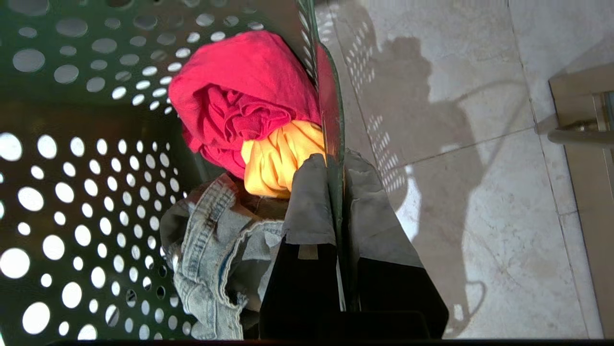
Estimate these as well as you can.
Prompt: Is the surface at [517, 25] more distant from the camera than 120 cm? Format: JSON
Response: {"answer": false}

